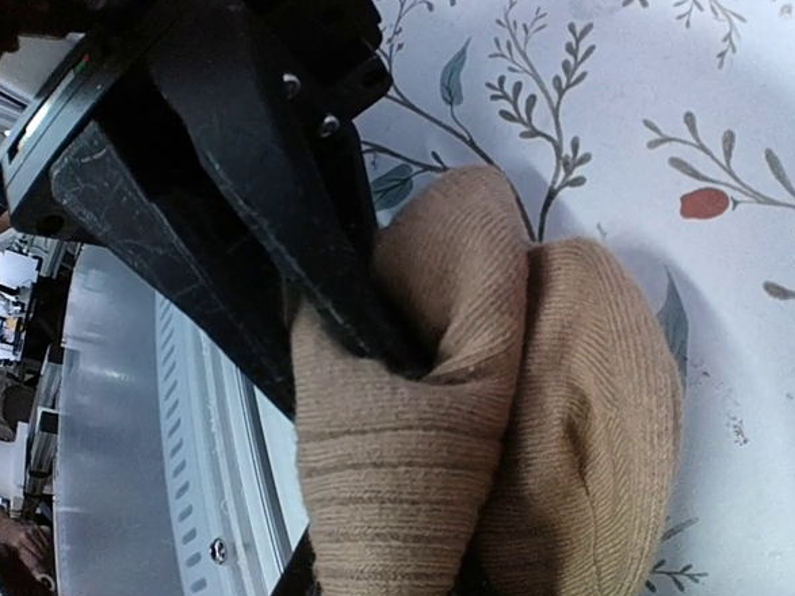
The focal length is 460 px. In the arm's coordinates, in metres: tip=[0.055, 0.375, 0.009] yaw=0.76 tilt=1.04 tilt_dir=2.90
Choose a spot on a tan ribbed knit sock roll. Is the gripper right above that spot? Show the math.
Tan ribbed knit sock roll: at (398, 454)
Going straight down, the gripper lands at: (415, 527)
Offset right in the image ≈ 0.027 m, ignoring height (the point only appears left of the landing spot because of the viewpoint)
Offset up in the image ≈ 0.017 m
Image right, in the arm's axes = (cos(yaw), sin(yaw)) = (cos(0.76), sin(0.76)) = (0.725, 0.689)
Image up, in the arm's axes = (-sin(yaw), cos(yaw)) = (-0.689, 0.725)
Move = offset right × image right + offset up × image up = 0.027 × (0.725, 0.689) + 0.017 × (-0.689, 0.725) = (0.008, 0.031) m
New position = tip + move = (0.055, 0.375) + (0.008, 0.031) = (0.063, 0.406) m
Distance to move = √(0.008² + 0.031²) = 0.032 m
Lined up (within 0.02 m)? 0.032 ≥ 0.02, so no
